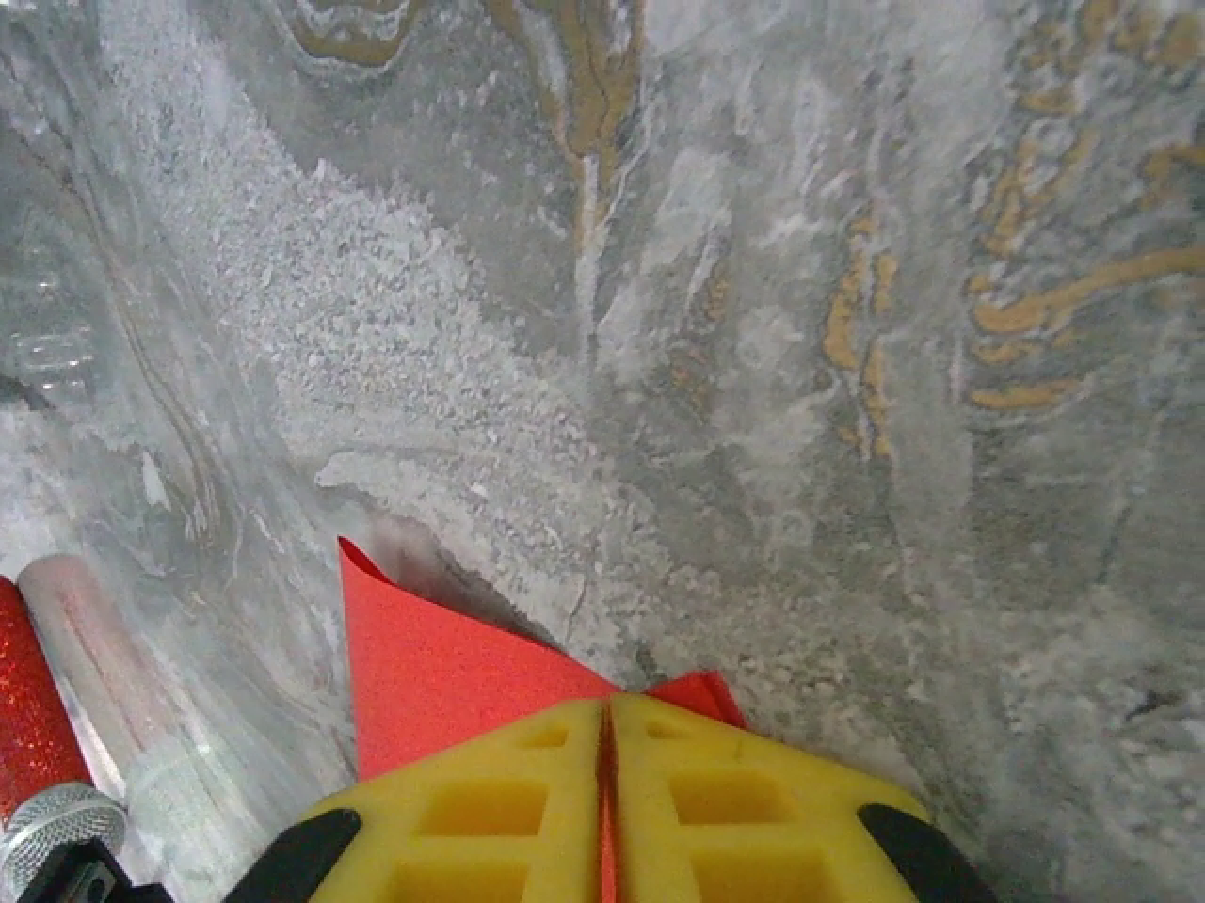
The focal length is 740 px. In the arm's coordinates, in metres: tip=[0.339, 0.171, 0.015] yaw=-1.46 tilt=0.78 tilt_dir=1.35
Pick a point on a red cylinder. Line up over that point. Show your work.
Red cylinder: at (40, 751)
Going straight down, the gripper lands at: (624, 723)
Error right in the picture ~ -0.396 m
Error up in the picture ~ -0.171 m
Picture right, in the arm's axes = (cos(yaw), sin(yaw)) = (cos(-1.46), sin(-1.46)) = (0.111, -0.994)
Picture up, in the arm's axes = (-sin(yaw), cos(yaw)) = (0.994, 0.111)
Move = error right * picture right + error up * picture up = -0.396 * (0.111, -0.994) + (-0.171) * (0.994, 0.111) = (-0.214, 0.375) m
New position = tip + move = (0.339, 0.171) + (-0.214, 0.375) = (0.125, 0.546) m
Length of the move = sqrt((-0.214)**2 + 0.375**2) = 0.432 m
Lined up before moving (within 0.02 m)? 0.432 >= 0.02, so no
